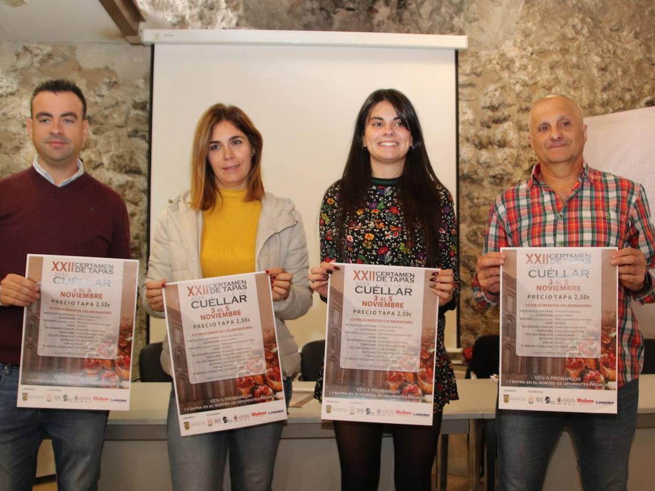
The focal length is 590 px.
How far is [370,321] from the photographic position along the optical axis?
6.00 feet

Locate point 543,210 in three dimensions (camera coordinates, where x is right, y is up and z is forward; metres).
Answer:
(0.74, 0.12, 2.05)

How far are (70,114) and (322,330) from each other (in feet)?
8.65

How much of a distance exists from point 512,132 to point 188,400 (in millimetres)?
3696

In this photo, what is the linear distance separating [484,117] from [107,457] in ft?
11.9

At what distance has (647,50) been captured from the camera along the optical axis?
476 cm

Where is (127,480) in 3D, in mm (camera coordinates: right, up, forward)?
(-797, -937, 2343)

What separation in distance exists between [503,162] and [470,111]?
48 centimetres

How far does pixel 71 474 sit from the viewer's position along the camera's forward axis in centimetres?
192

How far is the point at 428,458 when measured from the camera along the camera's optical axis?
182 centimetres

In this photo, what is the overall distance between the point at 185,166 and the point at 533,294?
9.91 ft

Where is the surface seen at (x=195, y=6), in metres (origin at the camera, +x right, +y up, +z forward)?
(-1.02, 1.85, 4.56)

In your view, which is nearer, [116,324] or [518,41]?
[116,324]

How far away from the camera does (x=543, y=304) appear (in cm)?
188

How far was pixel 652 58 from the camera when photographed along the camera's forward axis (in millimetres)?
4767

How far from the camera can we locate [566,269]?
1.87 metres

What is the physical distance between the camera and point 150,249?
440cm

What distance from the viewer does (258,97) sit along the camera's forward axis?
14.3ft

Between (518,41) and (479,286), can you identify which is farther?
(518,41)

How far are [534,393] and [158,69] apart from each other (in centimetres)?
353
